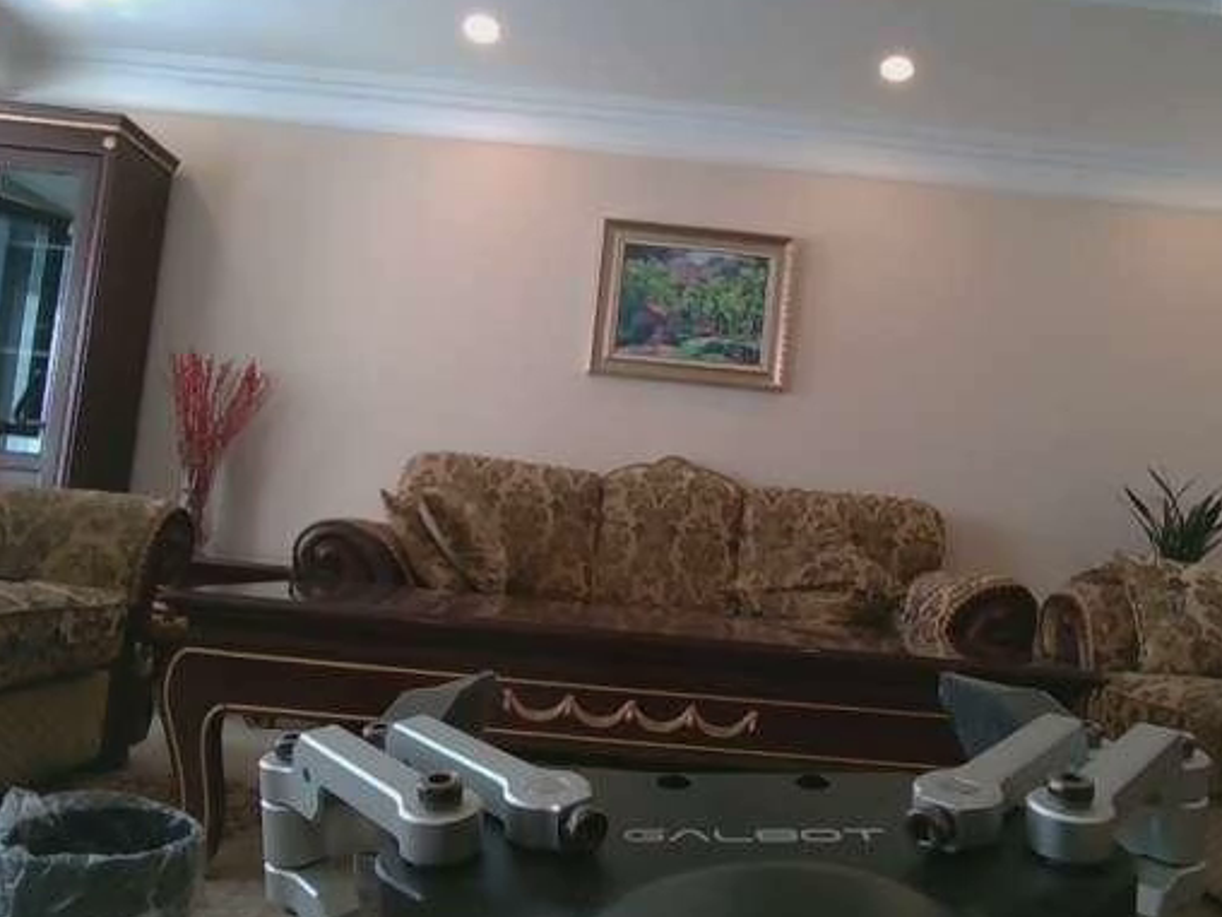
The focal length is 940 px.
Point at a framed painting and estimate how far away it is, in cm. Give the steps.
Position in the image: (691, 302)
Edge pixels: (597, 296), (789, 315)
Apparent span = √((789 − 597)² + (315 − 296)²) = 193 px
Actual span ≈ 76.5 cm
Distance from the camera = focal length × actual span ÷ apparent span = 940 × 76.5 ÷ 193 = 372.6 cm
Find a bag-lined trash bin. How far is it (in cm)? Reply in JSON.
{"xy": [75, 915], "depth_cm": 98.8}
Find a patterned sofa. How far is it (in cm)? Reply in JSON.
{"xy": [665, 537], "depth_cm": 337.9}
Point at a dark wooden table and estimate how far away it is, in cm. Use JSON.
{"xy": [568, 672], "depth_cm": 163.8}
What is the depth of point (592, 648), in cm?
163.0
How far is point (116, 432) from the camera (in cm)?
352.4
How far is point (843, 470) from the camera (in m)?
3.718
